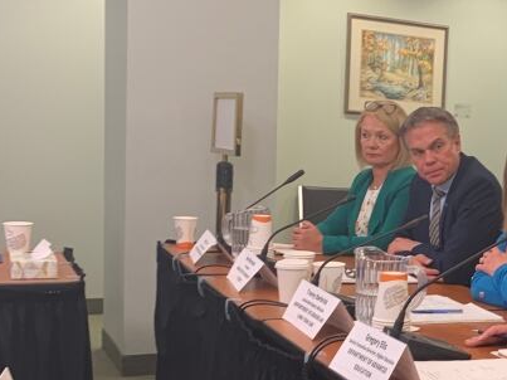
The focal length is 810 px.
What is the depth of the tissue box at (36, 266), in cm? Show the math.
Edges: (9, 268), (58, 266)
Real span ≈ 16.1 cm
Span in pixels = √((58 − 9)² + (268 − 266)²) = 49 px
Depth = focal length × real span ÷ span in pixels = 810 × 16.1 ÷ 49 = 266.1 cm
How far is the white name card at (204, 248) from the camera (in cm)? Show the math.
Edges: (189, 257), (214, 234)
Real span ≈ 12.0 cm
Span in pixels = √((214 − 189)² + (257 − 234)²) = 34 px
Depth = focal length × real span ÷ span in pixels = 810 × 12.0 ÷ 34 = 285.9 cm
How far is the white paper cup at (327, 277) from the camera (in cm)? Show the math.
Edges: (312, 270), (345, 270)
Real span ≈ 9.3 cm
Span in pixels = 345 − 312 = 33 px
Depth = focal length × real span ÷ span in pixels = 810 × 9.3 ÷ 33 = 228.3 cm
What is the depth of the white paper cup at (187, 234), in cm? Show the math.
Edges: (185, 215), (185, 249)
Real span ≈ 14.1 cm
Span in pixels = 249 − 215 = 34 px
Depth = focal length × real span ÷ span in pixels = 810 × 14.1 ÷ 34 = 335.9 cm
